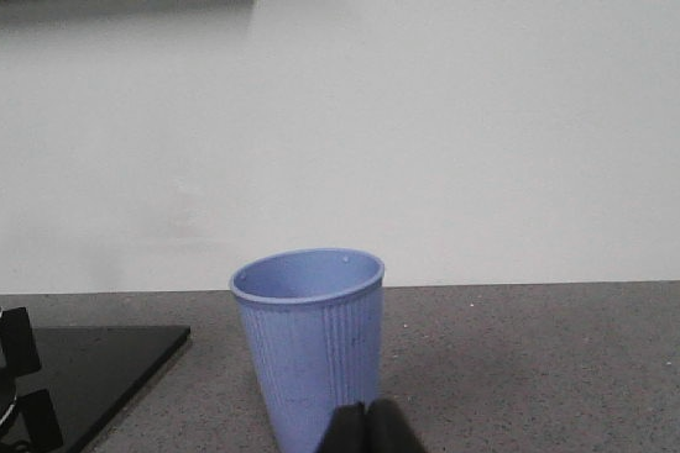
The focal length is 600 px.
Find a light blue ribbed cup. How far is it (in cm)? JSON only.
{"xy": [310, 303], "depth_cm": 28.8}
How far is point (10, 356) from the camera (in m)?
0.42
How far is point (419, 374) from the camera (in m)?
0.44
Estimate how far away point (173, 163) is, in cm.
58.5
